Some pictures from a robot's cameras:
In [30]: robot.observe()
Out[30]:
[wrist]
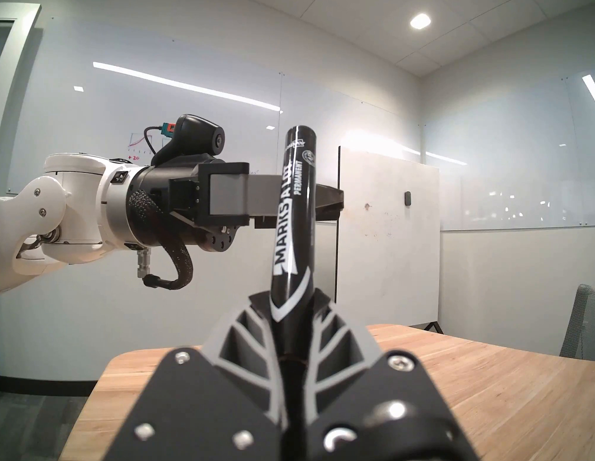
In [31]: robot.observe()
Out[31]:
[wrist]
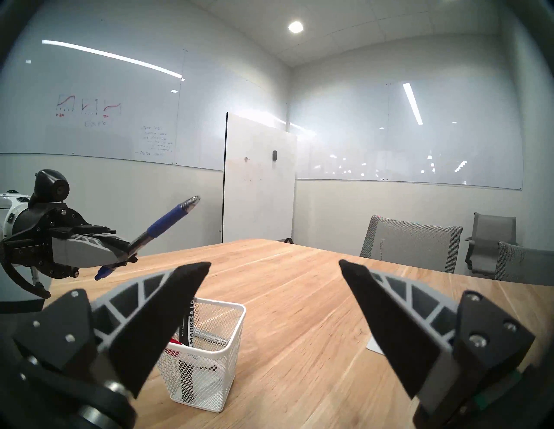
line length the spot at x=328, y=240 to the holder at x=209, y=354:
9 ft
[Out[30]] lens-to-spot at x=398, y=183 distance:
8 ft
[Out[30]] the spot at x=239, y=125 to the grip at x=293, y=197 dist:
7 ft
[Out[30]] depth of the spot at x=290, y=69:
8 ft
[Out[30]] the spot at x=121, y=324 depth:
5 ft
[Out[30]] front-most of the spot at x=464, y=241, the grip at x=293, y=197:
the grip at x=293, y=197
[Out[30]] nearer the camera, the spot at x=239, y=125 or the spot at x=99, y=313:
the spot at x=99, y=313
